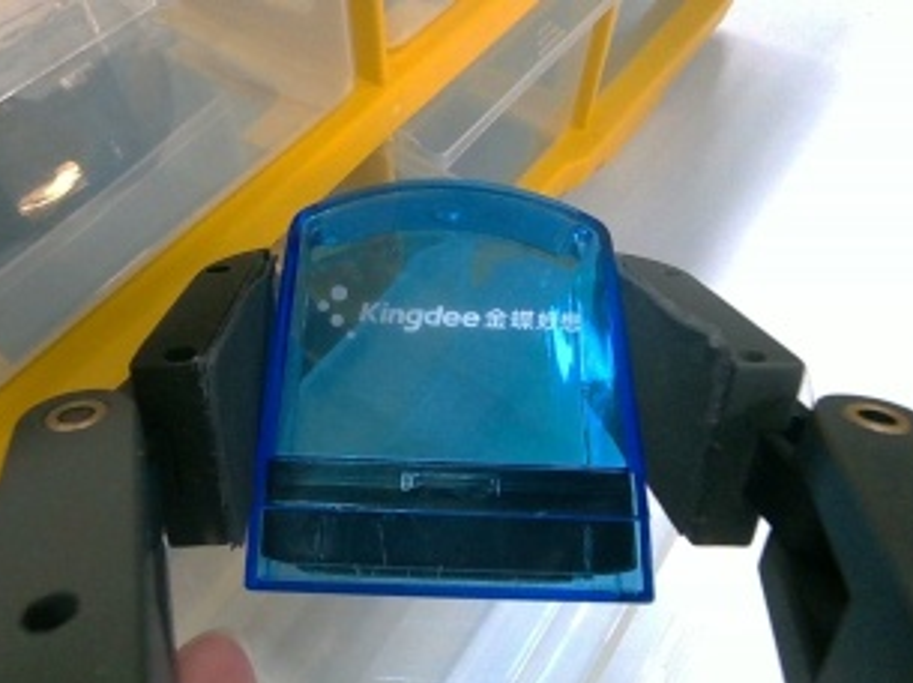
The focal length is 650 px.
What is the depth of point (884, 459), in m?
0.06
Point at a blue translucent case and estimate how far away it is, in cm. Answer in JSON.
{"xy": [453, 486], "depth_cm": 7.7}
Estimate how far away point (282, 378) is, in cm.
8.6
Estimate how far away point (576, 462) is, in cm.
7.9
